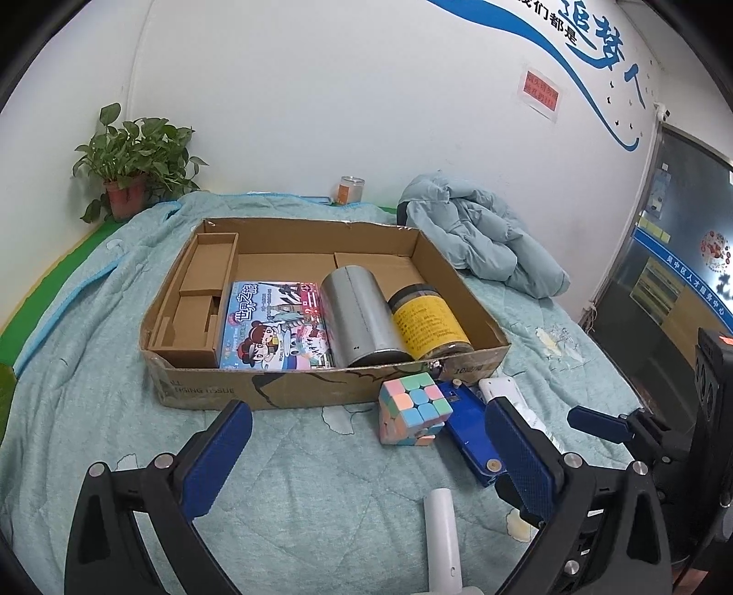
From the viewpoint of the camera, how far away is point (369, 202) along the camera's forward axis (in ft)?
3.627

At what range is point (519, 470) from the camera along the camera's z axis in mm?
75

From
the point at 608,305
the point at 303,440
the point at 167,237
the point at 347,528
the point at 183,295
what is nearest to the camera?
the point at 347,528

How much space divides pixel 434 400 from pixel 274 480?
0.194m

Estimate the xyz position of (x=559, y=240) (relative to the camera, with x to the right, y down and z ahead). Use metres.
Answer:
(1.286, -0.509, 1.513)

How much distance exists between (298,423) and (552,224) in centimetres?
180.8

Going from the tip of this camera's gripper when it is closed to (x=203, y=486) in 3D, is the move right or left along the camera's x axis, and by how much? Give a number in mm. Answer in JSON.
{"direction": "left", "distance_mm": 50}

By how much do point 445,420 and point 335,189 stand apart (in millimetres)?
997

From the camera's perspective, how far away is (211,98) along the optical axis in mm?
659

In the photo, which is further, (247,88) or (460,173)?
(460,173)

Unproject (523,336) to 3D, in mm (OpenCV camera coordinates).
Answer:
(330, 41, 527)

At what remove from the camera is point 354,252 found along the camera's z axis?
63.6cm

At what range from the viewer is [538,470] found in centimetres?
6.3

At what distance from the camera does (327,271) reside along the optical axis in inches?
22.47

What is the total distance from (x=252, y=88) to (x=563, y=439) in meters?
1.278

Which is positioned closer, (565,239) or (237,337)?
(237,337)

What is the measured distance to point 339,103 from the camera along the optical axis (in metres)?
0.816

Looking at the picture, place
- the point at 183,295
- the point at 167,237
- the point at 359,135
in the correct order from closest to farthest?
the point at 183,295, the point at 167,237, the point at 359,135

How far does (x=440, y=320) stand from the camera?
356mm

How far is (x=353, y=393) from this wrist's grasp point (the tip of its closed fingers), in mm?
206

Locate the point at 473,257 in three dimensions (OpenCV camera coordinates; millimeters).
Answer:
(269, -150, 666)

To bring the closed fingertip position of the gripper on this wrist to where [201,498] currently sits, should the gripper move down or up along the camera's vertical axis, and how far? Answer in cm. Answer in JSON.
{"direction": "down", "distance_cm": 2.0}

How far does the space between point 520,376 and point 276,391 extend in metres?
0.385

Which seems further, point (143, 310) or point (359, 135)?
point (359, 135)

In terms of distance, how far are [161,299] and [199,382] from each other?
147 mm

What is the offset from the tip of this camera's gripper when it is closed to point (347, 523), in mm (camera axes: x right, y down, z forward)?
(-18, 171, 95)

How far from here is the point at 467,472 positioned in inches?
11.31
